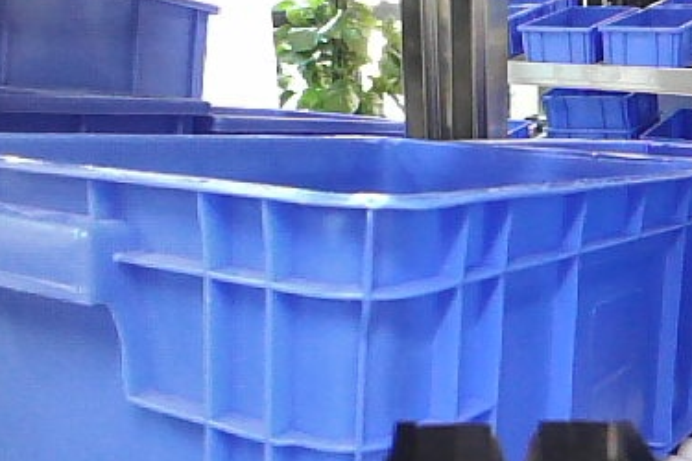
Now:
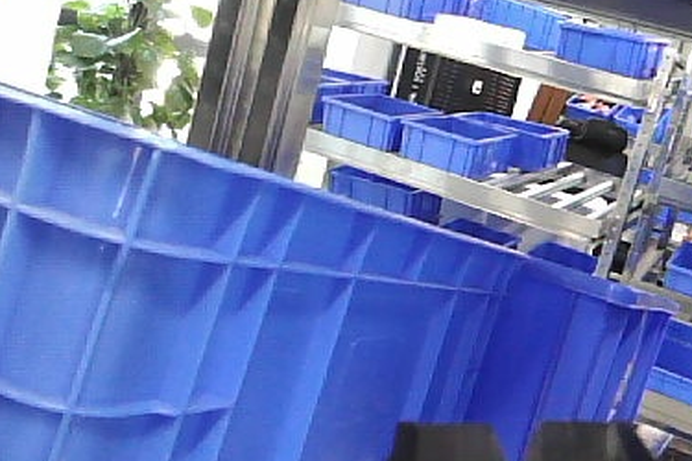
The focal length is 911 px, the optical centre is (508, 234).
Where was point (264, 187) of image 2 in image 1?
[470, 209]
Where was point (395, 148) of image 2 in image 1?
[599, 57]
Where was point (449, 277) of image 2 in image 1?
[672, 216]
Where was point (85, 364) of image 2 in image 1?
[361, 407]
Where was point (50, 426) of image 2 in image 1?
out of view
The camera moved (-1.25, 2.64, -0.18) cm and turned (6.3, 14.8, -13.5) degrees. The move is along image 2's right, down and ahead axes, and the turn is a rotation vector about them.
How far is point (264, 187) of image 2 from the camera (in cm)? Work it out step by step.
Same point in image 1: (470, 209)
Lens distortion: small
Without the rotation = (470, 209) rotated by (-6.3, -14.8, 13.5) degrees = (223, 273)
Shift in y = 273 − 187 = 86 px
Pixels from centre = 273 − 234 = 39 px
Depth = (focal length × move down − pixels from centre × move ahead) / shift = (911 × 2.64 − 39 × (-0.18)) / 86 = (2405.04 − (-7.02)) / 86 = 2412.06 / 86 = 28.0 cm
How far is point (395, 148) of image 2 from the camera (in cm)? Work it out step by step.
Same point in image 1: (599, 57)
Lens distortion: small
Without the rotation = (599, 57) rotated by (-6.3, -14.8, 13.5) degrees = (391, 157)
Shift in y = 157 − 148 = 9 px, too small to triangulate
Depth ≈ 273.6 cm
